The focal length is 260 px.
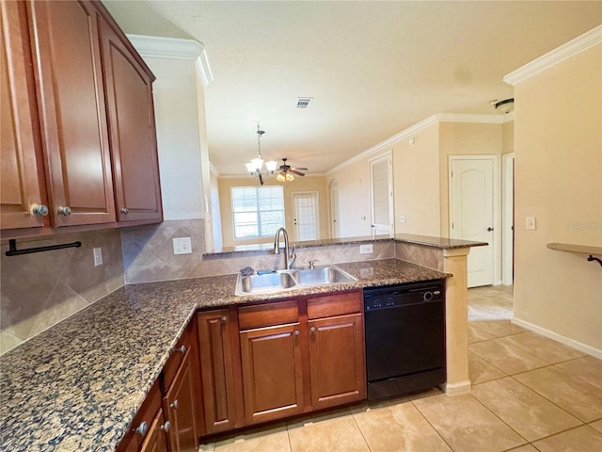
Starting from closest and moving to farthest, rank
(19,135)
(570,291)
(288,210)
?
(19,135) < (570,291) < (288,210)

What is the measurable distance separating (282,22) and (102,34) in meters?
1.05

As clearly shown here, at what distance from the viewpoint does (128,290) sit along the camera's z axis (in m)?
1.75

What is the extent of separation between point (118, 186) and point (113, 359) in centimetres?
79

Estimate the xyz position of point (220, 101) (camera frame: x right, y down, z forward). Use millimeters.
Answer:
(-887, -1375, 2828)

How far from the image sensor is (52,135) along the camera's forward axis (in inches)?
33.8

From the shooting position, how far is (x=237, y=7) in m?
1.56

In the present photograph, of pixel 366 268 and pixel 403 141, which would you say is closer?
pixel 366 268

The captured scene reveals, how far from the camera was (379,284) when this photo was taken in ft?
5.45

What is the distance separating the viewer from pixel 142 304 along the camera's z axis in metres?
1.47

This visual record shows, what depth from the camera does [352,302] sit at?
1651 mm

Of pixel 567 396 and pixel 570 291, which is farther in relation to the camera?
pixel 570 291

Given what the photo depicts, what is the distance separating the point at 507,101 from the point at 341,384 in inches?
143

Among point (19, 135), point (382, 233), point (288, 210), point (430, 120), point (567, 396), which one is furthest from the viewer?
point (288, 210)

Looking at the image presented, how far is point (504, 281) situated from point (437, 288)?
3.16 meters

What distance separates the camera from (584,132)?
7.00 ft

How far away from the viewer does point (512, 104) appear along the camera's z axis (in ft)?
10.2

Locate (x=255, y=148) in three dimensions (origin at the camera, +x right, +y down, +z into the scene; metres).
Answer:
(-0.90, -1.52, 5.03)

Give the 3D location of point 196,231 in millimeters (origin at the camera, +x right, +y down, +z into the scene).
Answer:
(-805, 40, 1968)

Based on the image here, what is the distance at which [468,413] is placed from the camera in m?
1.69

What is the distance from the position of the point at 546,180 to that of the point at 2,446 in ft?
11.9

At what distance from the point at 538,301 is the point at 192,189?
3.45 meters

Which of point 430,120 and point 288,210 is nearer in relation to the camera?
point 430,120
